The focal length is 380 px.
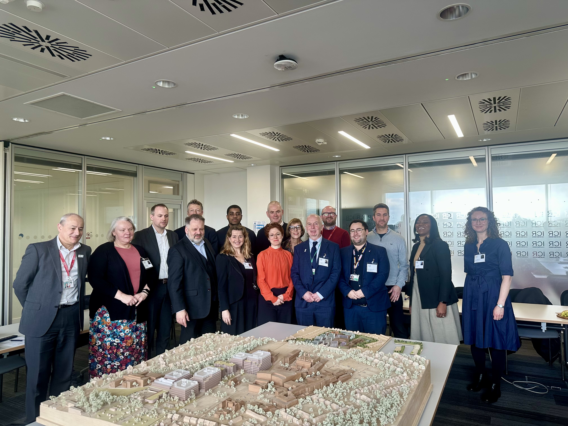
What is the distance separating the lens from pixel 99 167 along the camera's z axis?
7.49 metres

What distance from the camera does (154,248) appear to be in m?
3.99

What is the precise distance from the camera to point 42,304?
2912 millimetres

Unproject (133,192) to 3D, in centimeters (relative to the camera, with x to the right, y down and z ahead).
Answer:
(-329, -45, 821)

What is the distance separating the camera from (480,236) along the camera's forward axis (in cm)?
357

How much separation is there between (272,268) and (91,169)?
209 inches

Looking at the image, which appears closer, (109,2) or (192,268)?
(109,2)

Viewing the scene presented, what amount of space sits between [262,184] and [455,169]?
407 cm

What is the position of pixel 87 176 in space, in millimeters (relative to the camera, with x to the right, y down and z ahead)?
(-3818, -706, 7277)

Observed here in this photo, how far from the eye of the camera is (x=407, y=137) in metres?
5.95

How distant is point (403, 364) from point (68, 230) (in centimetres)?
269

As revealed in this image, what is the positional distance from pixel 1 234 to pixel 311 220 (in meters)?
5.28

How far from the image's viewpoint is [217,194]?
32.2ft

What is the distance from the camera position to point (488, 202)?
6785mm

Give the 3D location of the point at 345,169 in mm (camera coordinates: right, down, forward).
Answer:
(1331, -944, 8125)

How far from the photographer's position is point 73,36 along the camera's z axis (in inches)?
103

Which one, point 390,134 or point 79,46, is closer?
point 79,46

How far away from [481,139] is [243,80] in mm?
4532

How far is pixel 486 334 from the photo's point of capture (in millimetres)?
3371

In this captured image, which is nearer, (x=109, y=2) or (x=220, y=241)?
(x=109, y=2)

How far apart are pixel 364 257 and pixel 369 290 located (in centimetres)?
32

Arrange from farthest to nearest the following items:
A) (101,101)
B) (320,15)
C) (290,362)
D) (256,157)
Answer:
1. (256,157)
2. (101,101)
3. (320,15)
4. (290,362)

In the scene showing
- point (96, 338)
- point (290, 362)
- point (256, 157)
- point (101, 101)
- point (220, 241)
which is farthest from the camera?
point (256, 157)
